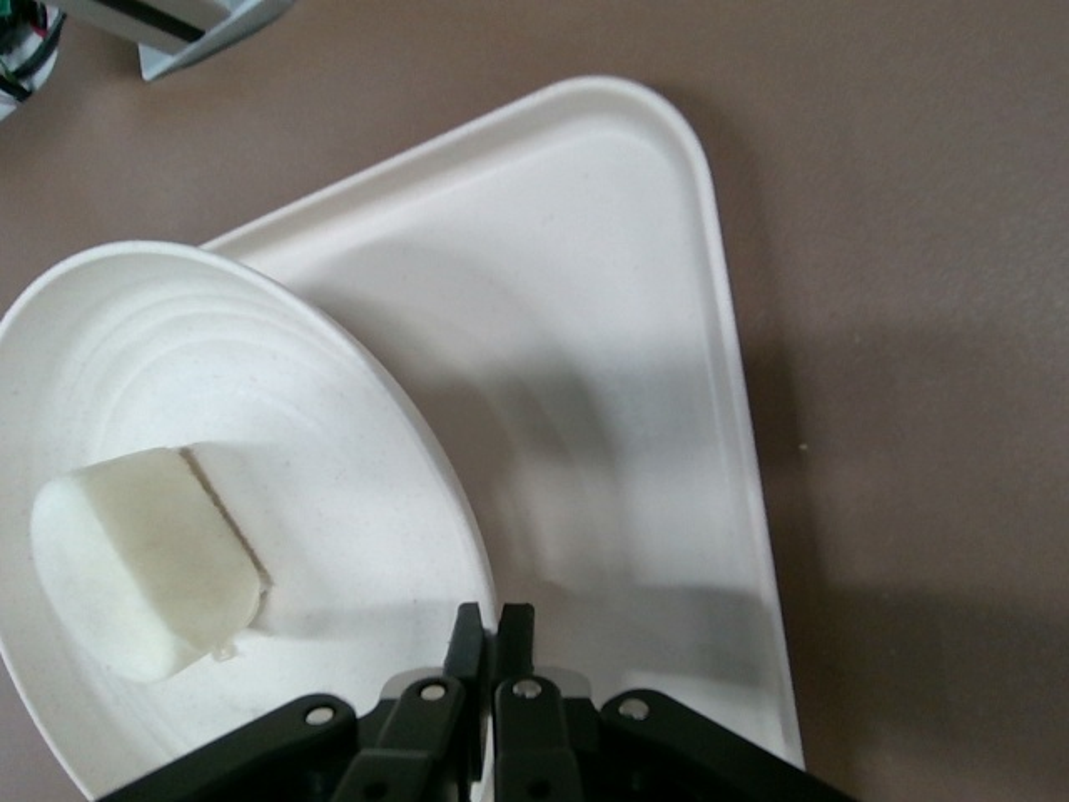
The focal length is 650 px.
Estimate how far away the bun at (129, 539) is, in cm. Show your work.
Real size ≈ 6.1 cm
Opposite edges: (87, 466), (198, 658)
Size in pixels = √((198 - 87)² + (658 - 466)²) = 222 px
Distance = focal length × real size / size in pixels = 650 × 6.1 / 222 = 17.9 cm
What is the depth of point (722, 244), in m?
0.145
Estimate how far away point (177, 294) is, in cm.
17.7
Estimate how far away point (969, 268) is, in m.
0.128
